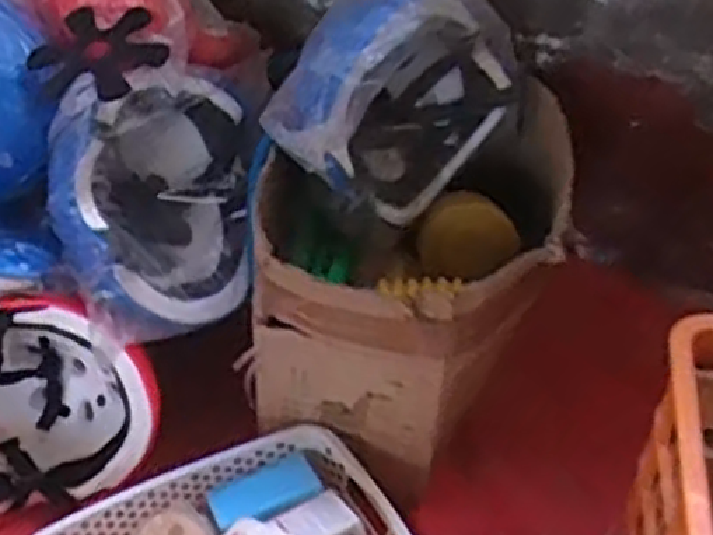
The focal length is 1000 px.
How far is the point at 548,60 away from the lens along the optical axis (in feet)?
3.565

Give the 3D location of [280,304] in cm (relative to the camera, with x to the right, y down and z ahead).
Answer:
(-6.6, 3.2, 86.8)

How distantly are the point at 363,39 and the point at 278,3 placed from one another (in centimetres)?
31.5

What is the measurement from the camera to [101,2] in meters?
0.909

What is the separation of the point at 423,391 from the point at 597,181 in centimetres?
42.7

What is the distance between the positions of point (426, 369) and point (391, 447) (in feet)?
0.342

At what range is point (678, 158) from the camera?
1.129m

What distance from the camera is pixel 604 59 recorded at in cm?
105.9

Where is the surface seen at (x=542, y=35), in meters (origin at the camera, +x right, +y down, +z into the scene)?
(0.196, -0.244, 1.061)

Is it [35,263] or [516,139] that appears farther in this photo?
[516,139]

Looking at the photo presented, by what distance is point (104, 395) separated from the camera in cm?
98.4

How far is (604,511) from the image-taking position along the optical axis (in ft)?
3.596

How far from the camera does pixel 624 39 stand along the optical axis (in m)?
1.038

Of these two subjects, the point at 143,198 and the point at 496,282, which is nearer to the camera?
the point at 496,282

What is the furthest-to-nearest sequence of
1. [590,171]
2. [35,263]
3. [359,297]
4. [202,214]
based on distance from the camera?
[590,171]
[202,214]
[35,263]
[359,297]

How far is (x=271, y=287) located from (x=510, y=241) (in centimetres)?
25.4

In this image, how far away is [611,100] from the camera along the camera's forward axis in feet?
3.583

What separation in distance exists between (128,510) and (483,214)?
43.3cm

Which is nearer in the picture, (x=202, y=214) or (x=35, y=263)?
(x=35, y=263)

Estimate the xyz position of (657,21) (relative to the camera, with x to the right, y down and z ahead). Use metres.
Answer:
(0.302, -0.246, 1.014)

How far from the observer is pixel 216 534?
2.866 feet

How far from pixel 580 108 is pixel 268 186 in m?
0.378

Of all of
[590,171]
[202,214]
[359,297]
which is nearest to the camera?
[359,297]
